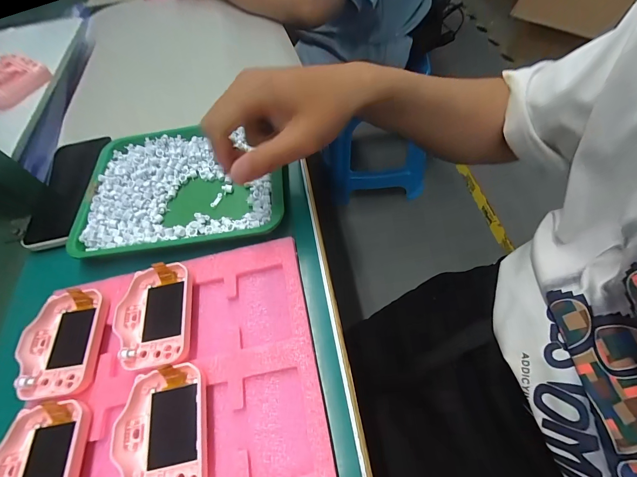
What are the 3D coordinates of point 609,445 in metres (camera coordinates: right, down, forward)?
(0.246, 0.175, 0.261)

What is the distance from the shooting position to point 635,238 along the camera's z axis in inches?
9.04

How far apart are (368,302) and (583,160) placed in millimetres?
1130

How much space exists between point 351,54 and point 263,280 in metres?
0.69

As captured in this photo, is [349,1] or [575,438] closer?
[575,438]

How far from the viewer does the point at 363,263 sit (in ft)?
4.40

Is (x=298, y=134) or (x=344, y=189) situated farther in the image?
(x=344, y=189)

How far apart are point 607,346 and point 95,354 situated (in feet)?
1.46

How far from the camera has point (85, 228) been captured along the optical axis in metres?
0.31

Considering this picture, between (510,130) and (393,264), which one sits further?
(393,264)

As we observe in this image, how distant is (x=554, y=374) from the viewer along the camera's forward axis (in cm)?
28.4

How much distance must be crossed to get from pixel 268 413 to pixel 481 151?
0.36 m

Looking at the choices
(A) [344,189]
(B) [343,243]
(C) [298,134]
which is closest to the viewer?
(C) [298,134]

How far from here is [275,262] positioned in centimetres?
27.5

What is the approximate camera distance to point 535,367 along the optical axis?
0.967 feet

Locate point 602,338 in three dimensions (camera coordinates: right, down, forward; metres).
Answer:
(0.261, 0.092, 0.283)

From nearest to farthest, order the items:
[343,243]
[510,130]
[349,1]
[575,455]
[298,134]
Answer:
[298,134] → [575,455] → [510,130] → [349,1] → [343,243]

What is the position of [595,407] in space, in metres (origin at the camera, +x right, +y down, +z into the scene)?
(0.236, 0.144, 0.262)

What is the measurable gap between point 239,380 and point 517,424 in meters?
0.28

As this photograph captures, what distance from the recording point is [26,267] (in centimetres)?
32.1

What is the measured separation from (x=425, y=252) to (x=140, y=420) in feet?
4.24

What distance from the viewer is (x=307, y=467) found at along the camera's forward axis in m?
0.20

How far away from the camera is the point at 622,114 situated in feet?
0.81
